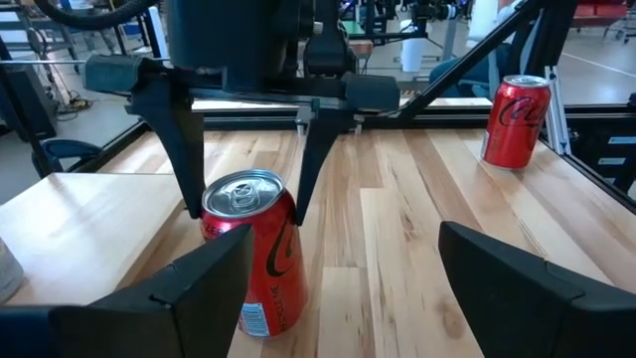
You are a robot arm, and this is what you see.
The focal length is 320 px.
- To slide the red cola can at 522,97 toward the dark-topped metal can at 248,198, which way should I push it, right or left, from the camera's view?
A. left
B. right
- A.
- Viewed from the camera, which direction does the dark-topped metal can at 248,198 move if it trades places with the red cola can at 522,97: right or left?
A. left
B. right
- B.
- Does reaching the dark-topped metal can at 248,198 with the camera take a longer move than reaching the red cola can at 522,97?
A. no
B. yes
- A.
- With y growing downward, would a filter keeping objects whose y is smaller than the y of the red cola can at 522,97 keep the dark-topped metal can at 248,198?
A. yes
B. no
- B.
